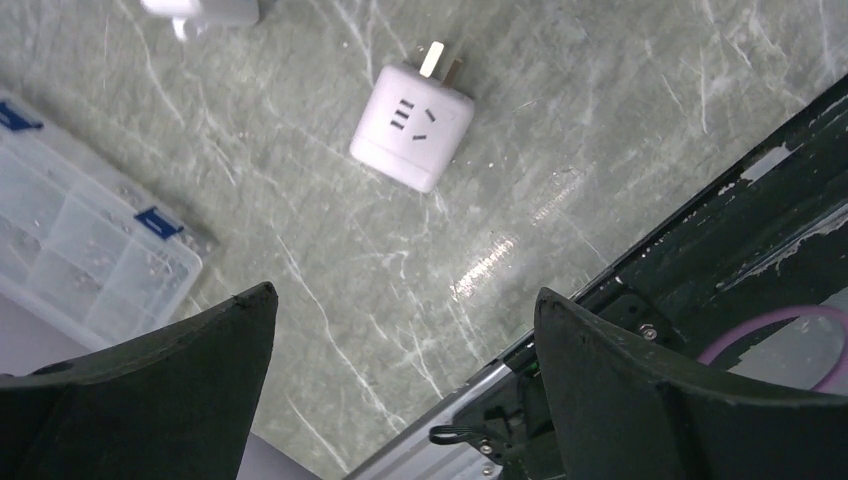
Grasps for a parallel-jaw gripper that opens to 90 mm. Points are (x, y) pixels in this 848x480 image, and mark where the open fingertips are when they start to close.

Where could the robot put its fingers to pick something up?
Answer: [[359, 93], [472, 153]]

